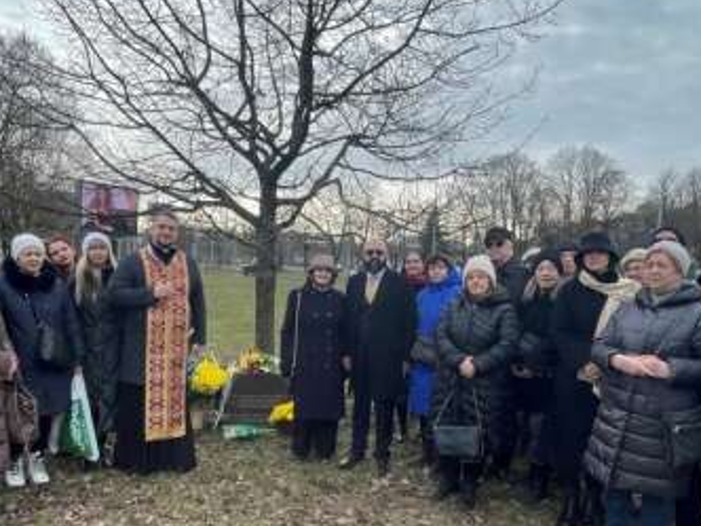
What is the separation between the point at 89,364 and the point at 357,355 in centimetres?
220

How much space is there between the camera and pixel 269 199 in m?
6.11

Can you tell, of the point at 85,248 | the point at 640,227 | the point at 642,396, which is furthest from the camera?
the point at 640,227

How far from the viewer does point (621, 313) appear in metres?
3.68

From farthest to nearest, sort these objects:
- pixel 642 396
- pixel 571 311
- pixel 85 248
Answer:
pixel 85 248
pixel 571 311
pixel 642 396

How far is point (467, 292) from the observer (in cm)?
456

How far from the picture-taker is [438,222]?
6344mm

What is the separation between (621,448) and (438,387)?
1.43 metres

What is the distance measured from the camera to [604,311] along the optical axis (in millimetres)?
4066

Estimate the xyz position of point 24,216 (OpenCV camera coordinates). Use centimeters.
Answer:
(-363, -51, 673)

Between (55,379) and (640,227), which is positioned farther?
(640,227)

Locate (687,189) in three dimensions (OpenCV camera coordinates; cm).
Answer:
(3106, -674, 5844)

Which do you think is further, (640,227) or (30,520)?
(640,227)

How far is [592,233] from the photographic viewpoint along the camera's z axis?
428 cm

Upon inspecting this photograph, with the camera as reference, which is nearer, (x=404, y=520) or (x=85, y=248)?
(x=404, y=520)

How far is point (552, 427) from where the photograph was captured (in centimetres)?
443

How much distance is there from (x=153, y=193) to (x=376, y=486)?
11.0ft

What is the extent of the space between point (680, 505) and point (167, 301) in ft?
12.9

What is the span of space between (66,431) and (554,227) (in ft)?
144

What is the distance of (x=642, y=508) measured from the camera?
3.66 m

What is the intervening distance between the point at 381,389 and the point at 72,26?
12.7ft

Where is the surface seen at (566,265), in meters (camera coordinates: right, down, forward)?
(1.71, 0.02, 4.95)

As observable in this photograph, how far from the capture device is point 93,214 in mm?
5327
